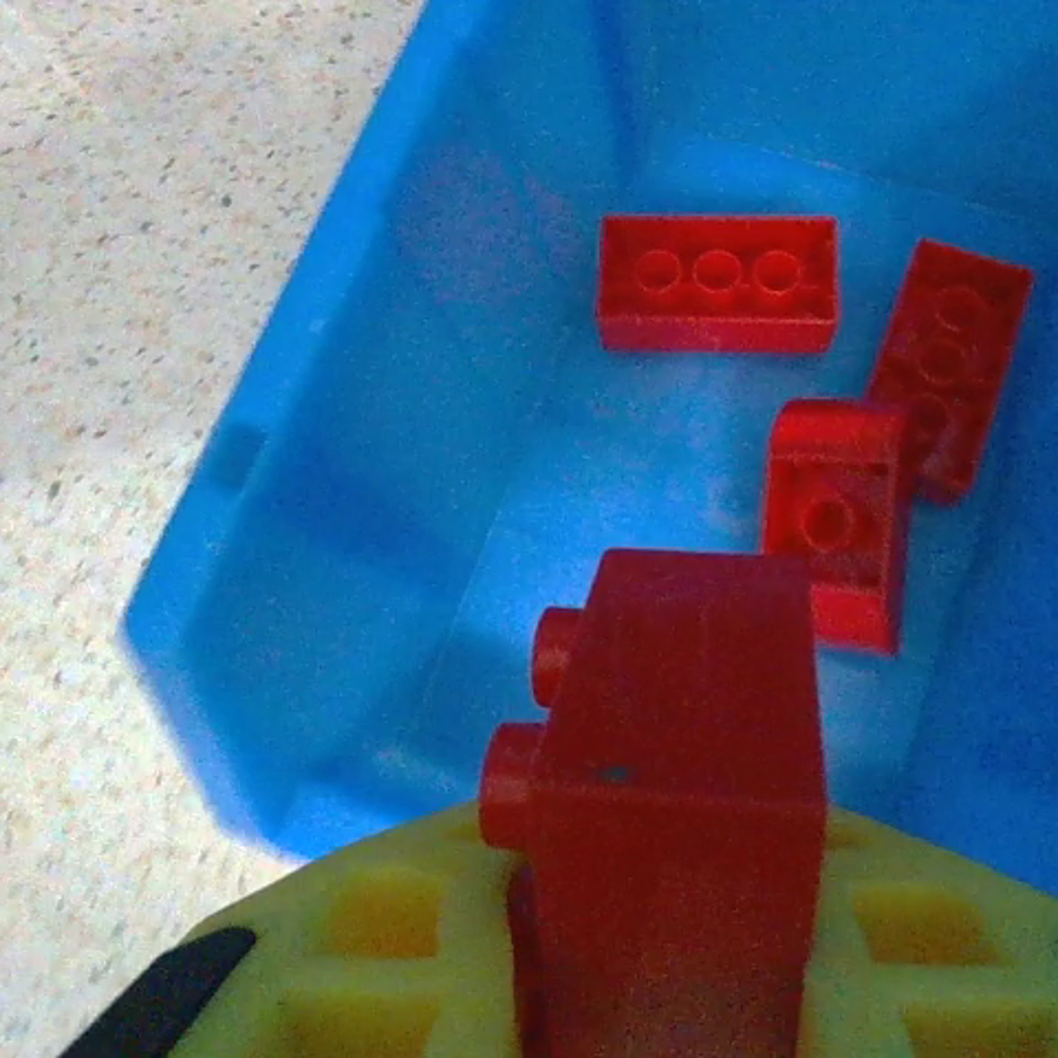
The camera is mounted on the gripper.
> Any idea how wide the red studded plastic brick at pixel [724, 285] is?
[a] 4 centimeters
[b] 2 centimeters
a
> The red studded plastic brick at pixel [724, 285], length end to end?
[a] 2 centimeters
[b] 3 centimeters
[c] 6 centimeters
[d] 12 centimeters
c
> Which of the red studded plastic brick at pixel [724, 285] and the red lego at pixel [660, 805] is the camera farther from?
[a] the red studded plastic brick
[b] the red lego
a
